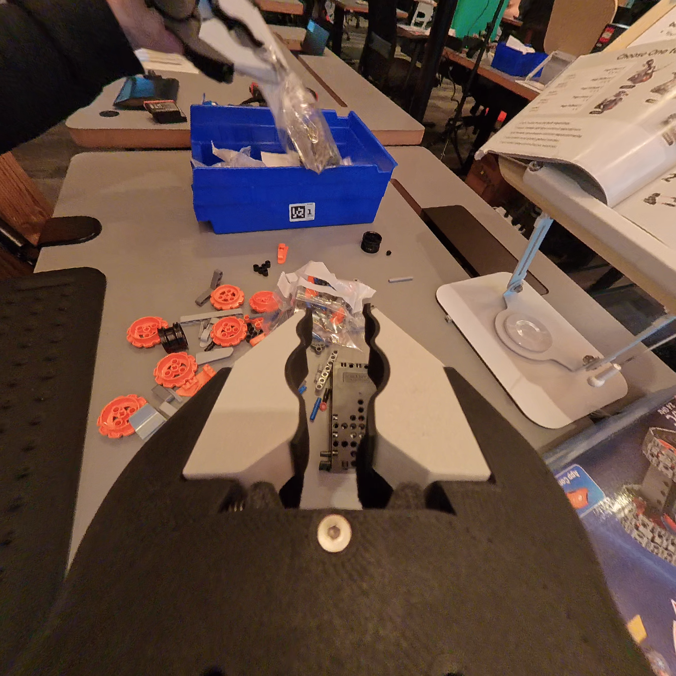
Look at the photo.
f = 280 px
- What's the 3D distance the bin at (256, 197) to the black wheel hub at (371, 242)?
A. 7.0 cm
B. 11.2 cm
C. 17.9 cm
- C
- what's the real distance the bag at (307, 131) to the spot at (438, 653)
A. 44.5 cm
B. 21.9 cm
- A
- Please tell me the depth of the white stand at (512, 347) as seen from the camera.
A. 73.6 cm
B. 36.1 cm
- B
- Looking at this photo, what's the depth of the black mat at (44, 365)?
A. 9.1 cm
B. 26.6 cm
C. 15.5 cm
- B
